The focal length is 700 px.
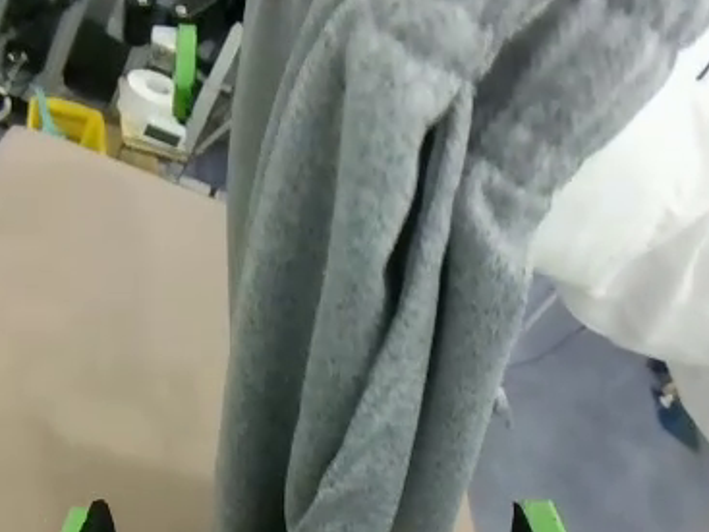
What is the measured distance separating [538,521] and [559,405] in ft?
9.134

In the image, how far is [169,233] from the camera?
0.797m

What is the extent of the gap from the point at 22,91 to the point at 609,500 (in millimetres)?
2648

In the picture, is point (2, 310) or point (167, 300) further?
point (167, 300)

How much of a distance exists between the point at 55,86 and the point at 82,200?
1.797 metres

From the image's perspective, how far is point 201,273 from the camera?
0.767m

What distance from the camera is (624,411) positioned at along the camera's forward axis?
3.011 metres

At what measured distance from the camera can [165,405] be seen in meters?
0.600

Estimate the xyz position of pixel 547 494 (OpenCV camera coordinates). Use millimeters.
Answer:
(673, 775, 2265)

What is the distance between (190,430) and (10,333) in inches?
7.21

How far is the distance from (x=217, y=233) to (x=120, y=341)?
248mm

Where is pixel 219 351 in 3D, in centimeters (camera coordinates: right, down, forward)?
(-13.6, 8.5, 69.1)

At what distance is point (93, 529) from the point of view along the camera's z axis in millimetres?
114

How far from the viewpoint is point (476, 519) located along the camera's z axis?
2000 millimetres

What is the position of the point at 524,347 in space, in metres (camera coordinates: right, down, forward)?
(0.732, 0.341, 2.936)

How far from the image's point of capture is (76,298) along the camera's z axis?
638 mm

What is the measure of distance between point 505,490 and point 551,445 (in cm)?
42.2

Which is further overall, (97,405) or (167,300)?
(167,300)

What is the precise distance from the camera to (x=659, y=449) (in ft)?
9.577

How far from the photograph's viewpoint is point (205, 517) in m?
0.532

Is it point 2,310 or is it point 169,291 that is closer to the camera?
point 2,310
